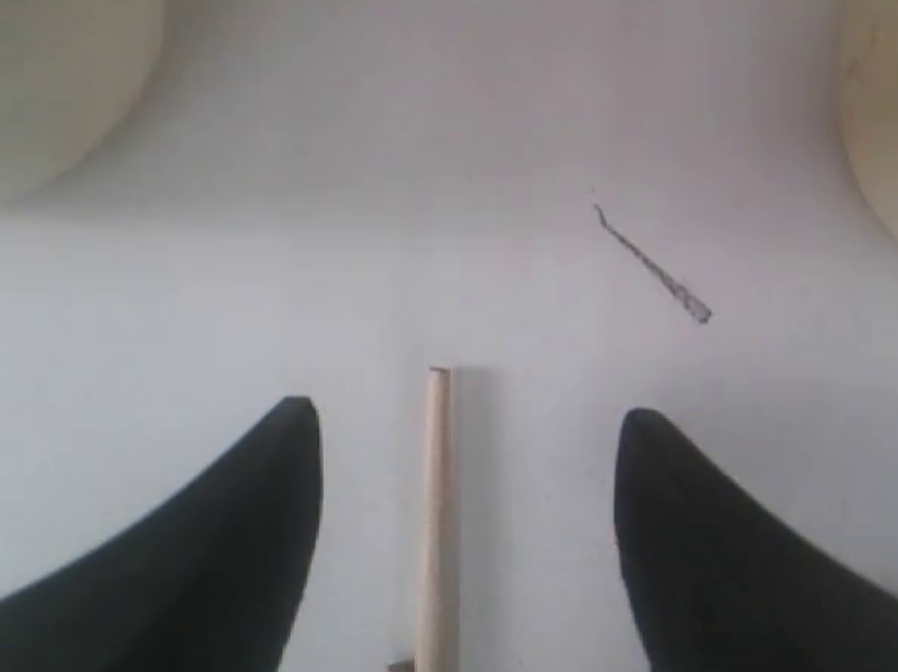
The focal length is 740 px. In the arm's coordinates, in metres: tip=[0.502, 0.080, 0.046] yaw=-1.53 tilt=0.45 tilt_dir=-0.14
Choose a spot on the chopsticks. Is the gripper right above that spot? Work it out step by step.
Chopsticks: pixel (436, 514)
Where the gripper would land: (455, 455)
Gap right in the picture ≈ -0.005 m
Gap up in the picture ≈ -0.013 m
Picture right, in the arm's axes = (cos(yaw), sin(yaw)) = (cos(-1.53), sin(-1.53)) = (0.041, -0.999)
Picture up, in the arm's axes = (-sin(yaw), cos(yaw)) = (0.999, 0.041)
Move = gap right × picture right + gap up × picture up = -0.005 × (0.041, -0.999) + (-0.013) × (0.999, 0.041) = (-0.013, 0.004) m
Target = tip + move = (0.502, 0.080) + (-0.013, 0.004) = (0.489, 0.084) m
Length of the move = √((-0.013)² + 0.004²) = 0.014 m
Lined up (within 0.02 m)? 0.014 < 0.02, so yes
